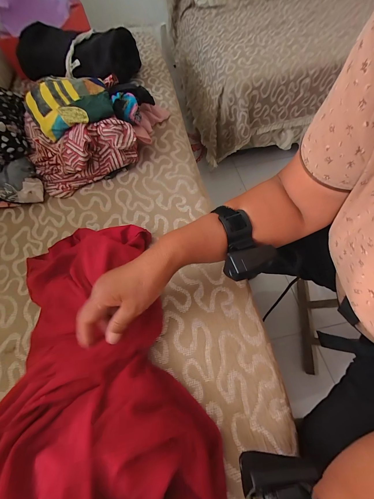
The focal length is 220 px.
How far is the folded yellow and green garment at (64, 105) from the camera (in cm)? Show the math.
Endpoints: (32, 118), (105, 86)
Actual span ≈ 16.0 cm
Span in pixels = √((105 - 32)² + (118 - 86)²) = 80 px
Depth = focal length × actual span / span in pixels = 220 × 16.0 / 80 = 44.0 cm
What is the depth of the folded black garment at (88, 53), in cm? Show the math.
Endpoints: (16, 51), (139, 54)
Actual span ≈ 31.5 cm
Span in pixels = √((139 - 16)² + (54 - 51)²) = 123 px
Depth = focal length × actual span / span in pixels = 220 × 31.5 / 123 = 56.3 cm
